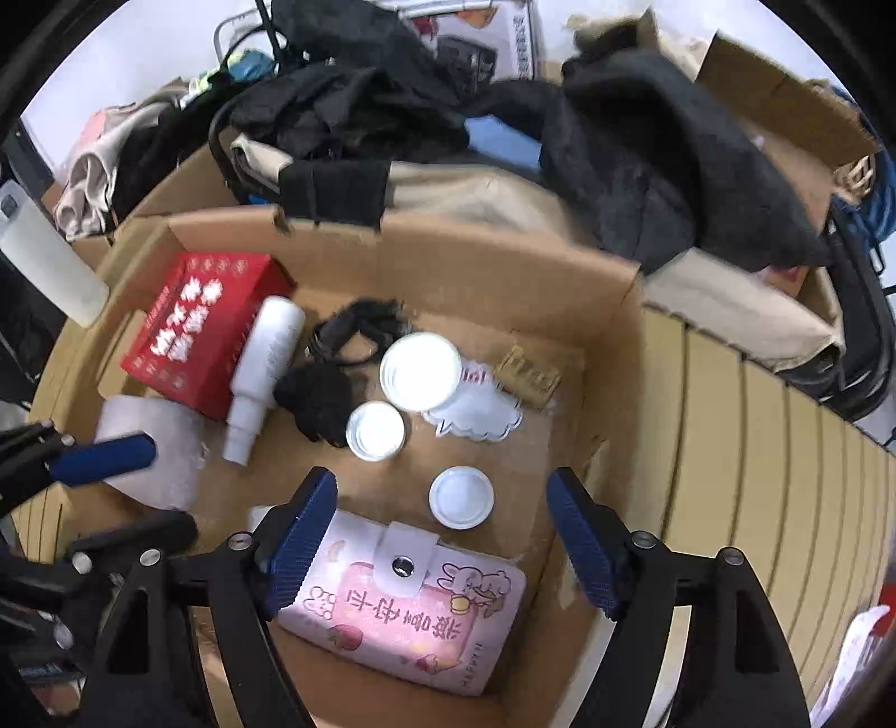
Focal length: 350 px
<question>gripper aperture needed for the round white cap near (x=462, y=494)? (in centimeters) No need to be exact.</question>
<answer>I'd say 3 centimeters.</answer>
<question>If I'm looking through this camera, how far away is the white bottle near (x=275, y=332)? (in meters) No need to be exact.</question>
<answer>Close to 0.17 meters.</answer>
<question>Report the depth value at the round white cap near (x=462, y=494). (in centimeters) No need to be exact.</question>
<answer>16 centimeters, roughly.</answer>
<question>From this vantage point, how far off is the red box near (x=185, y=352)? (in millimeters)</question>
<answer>Approximately 167 millimeters.</answer>
